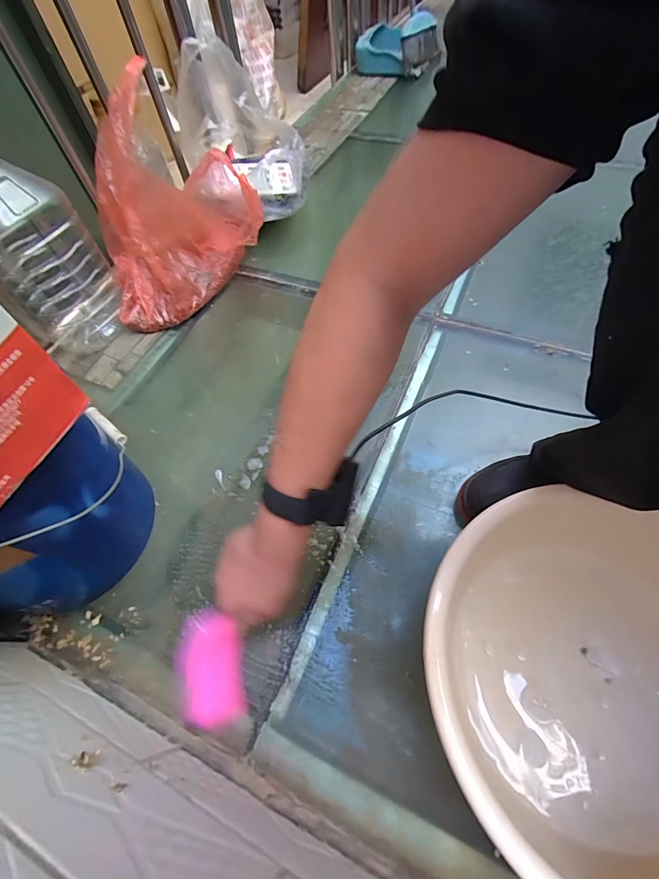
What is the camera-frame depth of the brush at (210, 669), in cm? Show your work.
Edge pixels: (205, 609), (214, 729)
Real size parallel to the image plane ≈ 13.2 cm
Size in pixels = √((214 − 205)² + (729 − 609)²) = 120 px
Focal length ≈ 380 px
Distance = focal length × real size / size in pixels = 380 × 13.2 / 120 = 41.8 cm
